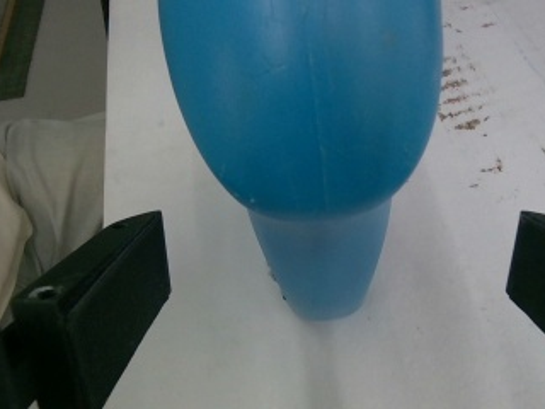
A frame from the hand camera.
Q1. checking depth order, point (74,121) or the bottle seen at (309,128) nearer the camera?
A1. The bottle seen at (309,128) is nearer.

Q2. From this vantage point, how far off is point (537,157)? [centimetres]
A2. Estimated at 21.5 cm.

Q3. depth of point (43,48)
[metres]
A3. It's 1.231 m away.

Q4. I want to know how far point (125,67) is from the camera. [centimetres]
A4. Roughly 30.1 cm from the viewpoint.

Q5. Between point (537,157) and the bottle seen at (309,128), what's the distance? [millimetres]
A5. About 223 mm.

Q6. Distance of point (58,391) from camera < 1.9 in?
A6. no

